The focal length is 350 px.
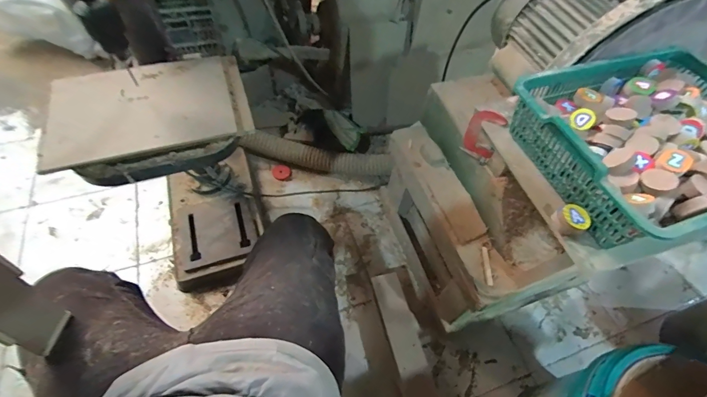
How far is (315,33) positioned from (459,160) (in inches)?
29.23

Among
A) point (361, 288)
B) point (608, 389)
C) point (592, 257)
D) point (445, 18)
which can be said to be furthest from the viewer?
point (445, 18)

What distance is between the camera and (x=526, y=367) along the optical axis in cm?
89.2

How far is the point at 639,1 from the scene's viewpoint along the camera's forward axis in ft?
1.431

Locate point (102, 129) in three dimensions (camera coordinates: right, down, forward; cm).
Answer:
(-41.0, -11.3, 57.4)

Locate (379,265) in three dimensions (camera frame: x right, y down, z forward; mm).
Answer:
(76, 198, 1041)

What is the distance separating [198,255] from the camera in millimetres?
948

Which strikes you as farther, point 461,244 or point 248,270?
point 461,244

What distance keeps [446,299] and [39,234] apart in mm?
1131

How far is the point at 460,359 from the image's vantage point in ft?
2.951

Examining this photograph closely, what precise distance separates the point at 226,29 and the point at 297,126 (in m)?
0.371

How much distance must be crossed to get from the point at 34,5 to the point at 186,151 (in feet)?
3.841

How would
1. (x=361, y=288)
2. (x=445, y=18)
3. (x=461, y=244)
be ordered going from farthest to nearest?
(x=445, y=18)
(x=361, y=288)
(x=461, y=244)

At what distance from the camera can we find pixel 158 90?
0.610 meters

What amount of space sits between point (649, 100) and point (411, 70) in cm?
84.4

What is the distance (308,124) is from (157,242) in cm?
61.3

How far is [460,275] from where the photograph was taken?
2.318 ft

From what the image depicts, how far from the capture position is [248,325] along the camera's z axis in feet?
1.666

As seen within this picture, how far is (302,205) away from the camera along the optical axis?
3.715ft

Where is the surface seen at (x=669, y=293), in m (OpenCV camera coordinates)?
(0.946, 0.284, 1.052)

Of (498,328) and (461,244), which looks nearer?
(461,244)

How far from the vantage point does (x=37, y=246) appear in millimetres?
959

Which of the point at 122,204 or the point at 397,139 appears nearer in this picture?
the point at 397,139
